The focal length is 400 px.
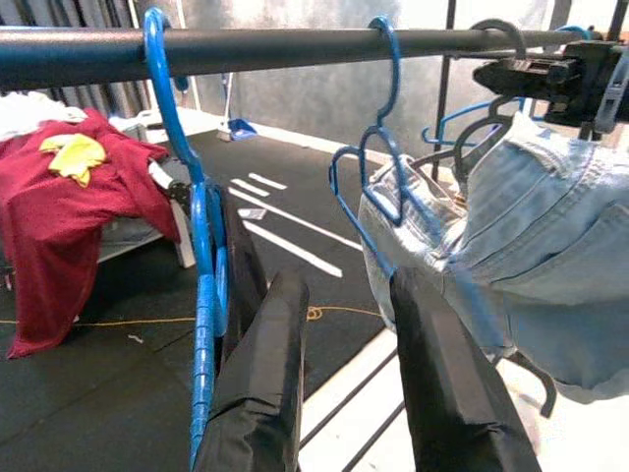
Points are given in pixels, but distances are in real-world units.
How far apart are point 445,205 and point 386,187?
7.8cm

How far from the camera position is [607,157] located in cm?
32.4

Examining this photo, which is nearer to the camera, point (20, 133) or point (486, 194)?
point (486, 194)

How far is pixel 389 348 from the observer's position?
1.13 meters

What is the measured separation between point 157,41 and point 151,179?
1155 millimetres

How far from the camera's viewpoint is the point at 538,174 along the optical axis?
0.33 metres

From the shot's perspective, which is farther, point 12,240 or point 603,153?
point 12,240

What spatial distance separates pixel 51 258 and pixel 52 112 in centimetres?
70.7

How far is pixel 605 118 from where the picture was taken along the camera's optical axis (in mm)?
331

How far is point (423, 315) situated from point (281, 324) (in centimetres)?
2.9

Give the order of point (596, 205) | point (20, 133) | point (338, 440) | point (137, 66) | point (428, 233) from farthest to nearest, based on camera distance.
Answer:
point (20, 133) → point (338, 440) → point (428, 233) → point (596, 205) → point (137, 66)

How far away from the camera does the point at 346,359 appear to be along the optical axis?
109.8 cm

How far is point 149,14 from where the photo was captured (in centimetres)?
14.2

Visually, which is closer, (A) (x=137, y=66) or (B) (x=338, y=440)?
(A) (x=137, y=66)

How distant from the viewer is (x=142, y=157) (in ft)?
4.01

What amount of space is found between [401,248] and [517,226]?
144mm

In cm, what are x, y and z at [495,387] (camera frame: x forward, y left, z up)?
(6.6, -3.0, -2.6)

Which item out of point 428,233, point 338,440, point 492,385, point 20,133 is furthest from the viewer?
point 20,133

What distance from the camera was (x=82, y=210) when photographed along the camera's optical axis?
1.09 m

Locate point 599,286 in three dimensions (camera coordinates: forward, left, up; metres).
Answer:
(0.366, -0.261, -0.049)

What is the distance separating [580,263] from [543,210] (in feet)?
0.21

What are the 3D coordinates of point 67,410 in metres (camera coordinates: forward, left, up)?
(0.974, 0.617, -0.437)

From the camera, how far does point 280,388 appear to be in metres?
0.07
